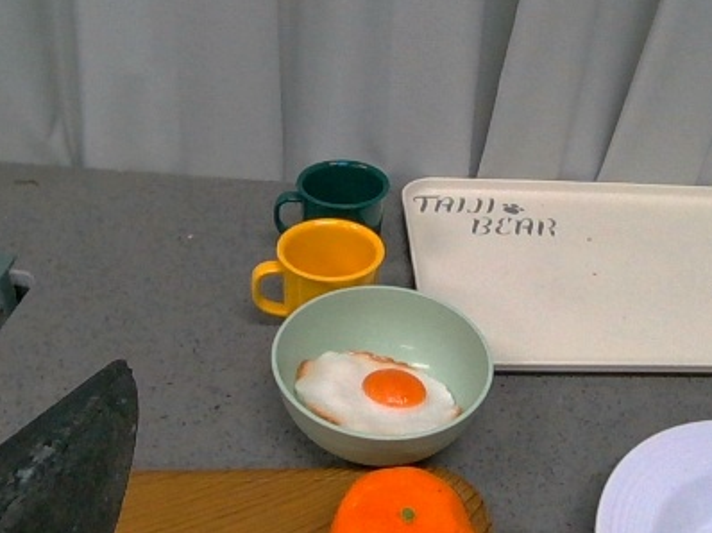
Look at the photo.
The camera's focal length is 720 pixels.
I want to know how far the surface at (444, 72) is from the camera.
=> 65.2cm
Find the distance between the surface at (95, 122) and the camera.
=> 70.9cm
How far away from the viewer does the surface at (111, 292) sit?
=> 57.1cm
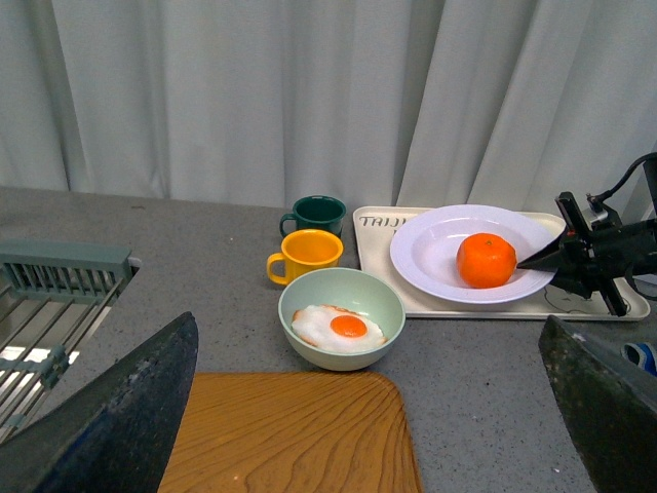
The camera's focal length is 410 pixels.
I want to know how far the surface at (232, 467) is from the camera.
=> 33.2cm
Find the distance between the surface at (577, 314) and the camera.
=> 53.3cm
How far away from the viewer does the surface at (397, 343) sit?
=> 47.7cm
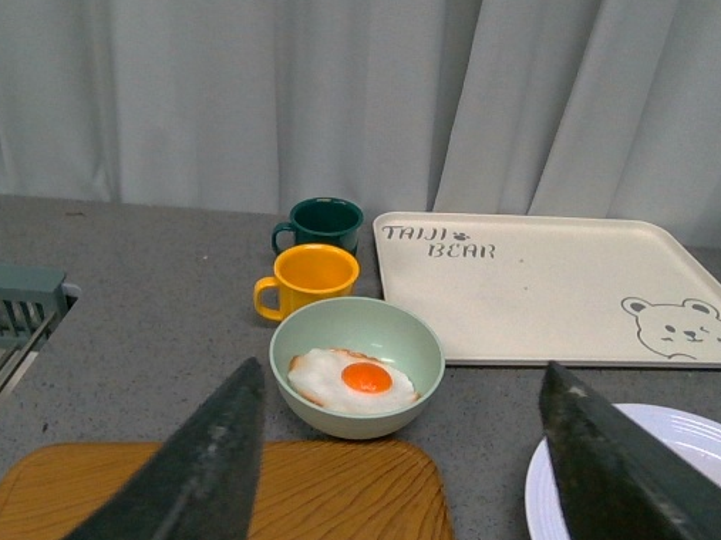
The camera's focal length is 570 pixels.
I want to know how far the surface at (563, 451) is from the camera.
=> 8.9cm
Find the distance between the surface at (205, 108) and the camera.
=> 65.5cm
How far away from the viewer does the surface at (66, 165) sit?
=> 70.0cm
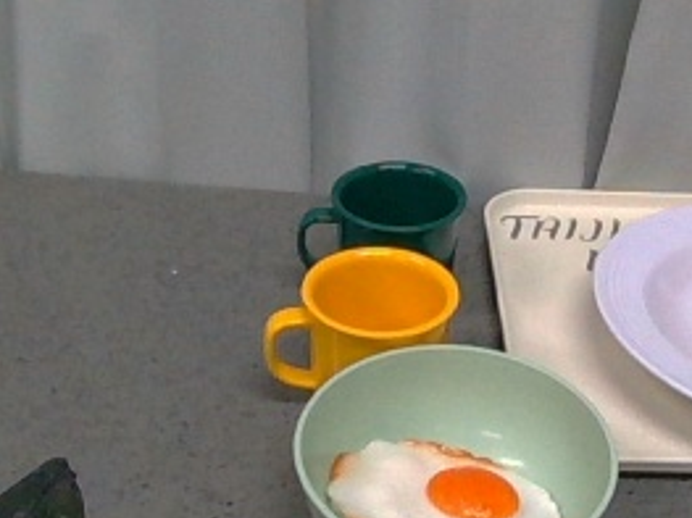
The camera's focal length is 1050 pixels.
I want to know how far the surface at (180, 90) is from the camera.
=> 71.3cm
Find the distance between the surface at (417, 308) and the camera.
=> 53.4cm
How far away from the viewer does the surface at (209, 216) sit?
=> 71.5cm
